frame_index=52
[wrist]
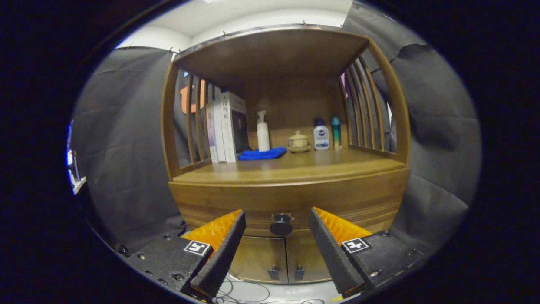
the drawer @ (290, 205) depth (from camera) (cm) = 22.1
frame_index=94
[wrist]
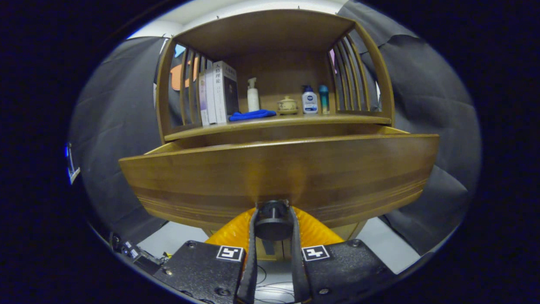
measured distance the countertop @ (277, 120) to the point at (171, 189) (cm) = 21.5
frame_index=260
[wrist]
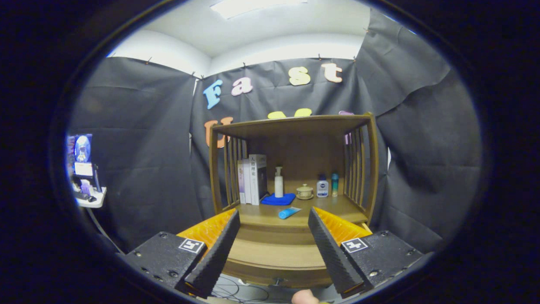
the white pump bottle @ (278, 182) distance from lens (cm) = 69.9
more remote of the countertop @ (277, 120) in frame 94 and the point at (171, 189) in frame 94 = countertop @ (277, 120) in frame 94
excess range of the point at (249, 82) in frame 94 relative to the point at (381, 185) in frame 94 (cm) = 37.0
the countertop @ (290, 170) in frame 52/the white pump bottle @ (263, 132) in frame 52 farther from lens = white pump bottle
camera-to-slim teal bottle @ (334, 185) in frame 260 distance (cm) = 65.2
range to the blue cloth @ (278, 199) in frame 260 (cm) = 63.1
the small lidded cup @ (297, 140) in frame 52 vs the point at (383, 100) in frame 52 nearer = small lidded cup @ (297, 140) in frame 52
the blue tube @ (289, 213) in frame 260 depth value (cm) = 46.3
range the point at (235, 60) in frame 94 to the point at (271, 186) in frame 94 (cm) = 65.2
